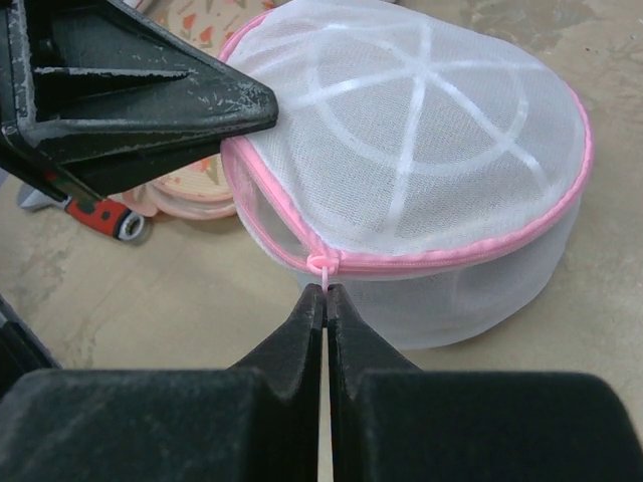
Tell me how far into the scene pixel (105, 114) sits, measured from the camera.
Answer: From the lens, pixel (105, 114) is about 0.153 metres away.
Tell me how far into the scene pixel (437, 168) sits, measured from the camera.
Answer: From the lens, pixel (437, 168) is about 0.157 metres away.
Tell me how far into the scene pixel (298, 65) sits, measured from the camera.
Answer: From the lens, pixel (298, 65) is about 0.177 metres away.
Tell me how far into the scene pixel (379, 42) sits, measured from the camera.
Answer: From the lens, pixel (379, 42) is about 0.182 metres away.
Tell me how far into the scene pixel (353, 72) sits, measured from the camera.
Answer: From the lens, pixel (353, 72) is about 0.174 metres away.
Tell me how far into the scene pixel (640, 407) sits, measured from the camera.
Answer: From the lens, pixel (640, 407) is about 0.205 metres away.
